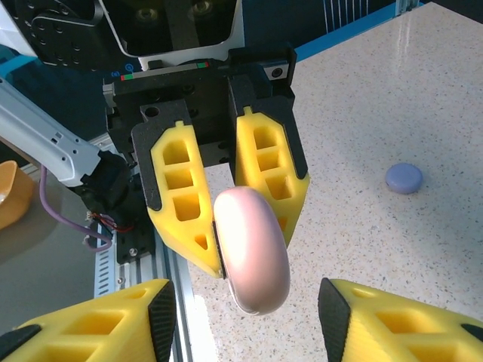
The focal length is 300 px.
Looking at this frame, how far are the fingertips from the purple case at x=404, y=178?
16.1 in
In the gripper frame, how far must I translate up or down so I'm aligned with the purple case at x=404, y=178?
down: 4.3 in
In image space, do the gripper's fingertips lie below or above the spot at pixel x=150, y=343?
above
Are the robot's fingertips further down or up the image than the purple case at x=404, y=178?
down
